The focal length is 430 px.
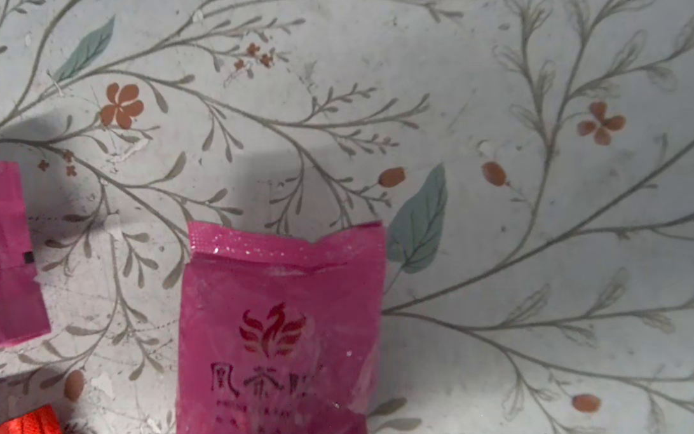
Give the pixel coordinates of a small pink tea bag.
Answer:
(279, 335)

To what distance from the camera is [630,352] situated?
5.99 inches

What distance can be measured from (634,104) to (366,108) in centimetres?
8.1

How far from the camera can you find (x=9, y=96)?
137 millimetres

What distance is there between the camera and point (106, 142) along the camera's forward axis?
140 mm

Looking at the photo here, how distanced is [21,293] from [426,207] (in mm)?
125

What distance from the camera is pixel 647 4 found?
157 millimetres

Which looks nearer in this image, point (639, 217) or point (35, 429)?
point (35, 429)

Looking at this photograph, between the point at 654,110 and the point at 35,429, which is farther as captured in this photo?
the point at 654,110

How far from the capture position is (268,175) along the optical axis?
0.145 metres

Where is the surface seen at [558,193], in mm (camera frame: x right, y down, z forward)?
(64, -6, 152)

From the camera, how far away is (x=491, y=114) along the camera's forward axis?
15.2 cm

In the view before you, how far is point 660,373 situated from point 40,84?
224 mm

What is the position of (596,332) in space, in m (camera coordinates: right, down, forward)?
(0.075, 0.034, 0.152)

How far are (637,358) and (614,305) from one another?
0.016 metres

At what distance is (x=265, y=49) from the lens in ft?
0.480

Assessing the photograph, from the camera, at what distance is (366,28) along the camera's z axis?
5.89 inches
